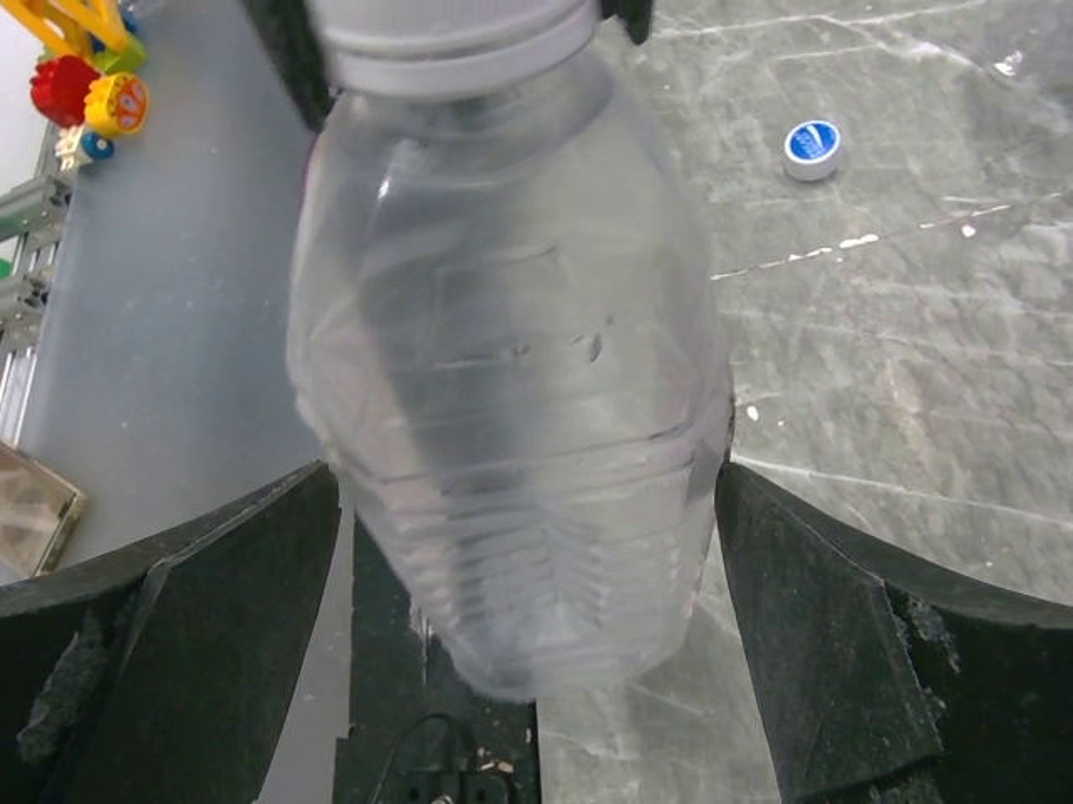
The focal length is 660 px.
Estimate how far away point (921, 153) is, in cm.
35.6
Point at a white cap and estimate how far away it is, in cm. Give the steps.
Location: (404, 49)
Edges: (324, 49), (579, 49)
Size in the image = 579 − 324 = 255 px
True size ≈ 3.2 cm
Distance = focal length × true size / size in the image = 660 × 3.2 / 255 = 8.3 cm
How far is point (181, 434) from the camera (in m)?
0.51
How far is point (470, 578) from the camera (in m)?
0.13
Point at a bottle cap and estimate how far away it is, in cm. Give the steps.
Location: (813, 154)
Edges: (783, 150), (842, 150)
Size in the image = 842 − 783 = 59 px
True size ≈ 3.1 cm
Distance = focal length × true size / size in the image = 660 × 3.1 / 59 = 34.7 cm
